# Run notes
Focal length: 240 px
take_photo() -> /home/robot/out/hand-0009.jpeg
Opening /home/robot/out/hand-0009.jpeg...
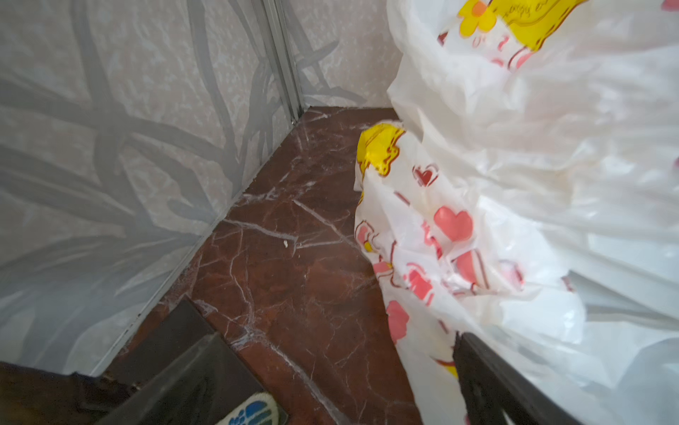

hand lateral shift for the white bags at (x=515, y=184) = Right by 9.3 centimetres
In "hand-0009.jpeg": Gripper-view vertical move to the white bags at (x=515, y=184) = Up
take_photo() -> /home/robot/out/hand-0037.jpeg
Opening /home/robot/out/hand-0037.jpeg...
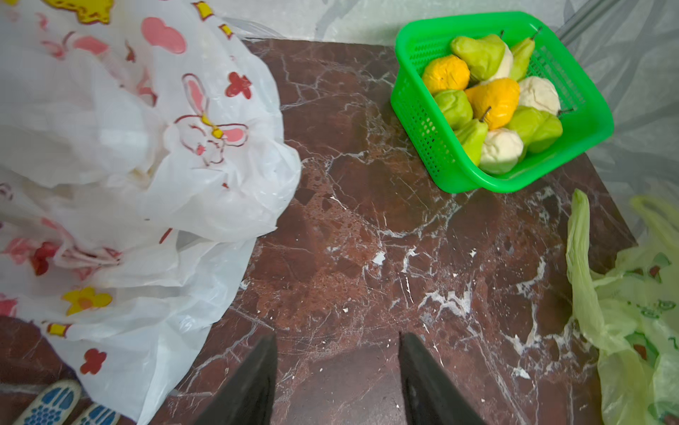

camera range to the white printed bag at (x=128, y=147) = 14.8 centimetres
